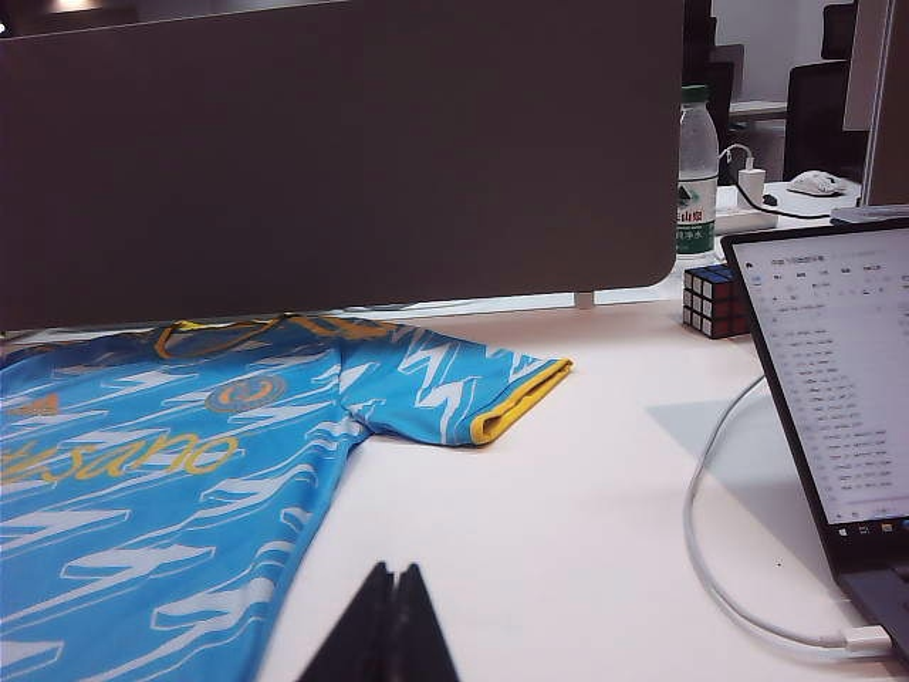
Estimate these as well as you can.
To guard the jersey at (158,482) against a sideways collision with the open laptop at (840,385), on which side of the jersey at (158,482) should a bumper go, right or left?
(A) left
(B) right
(B)
If this photo were mirrored left to right, would the jersey at (158,482) end up on the left half?
(A) yes
(B) no
(B)
If you stood in front of the camera looking at it, would the open laptop at (840,385) be on your right?
(A) no
(B) yes
(A)
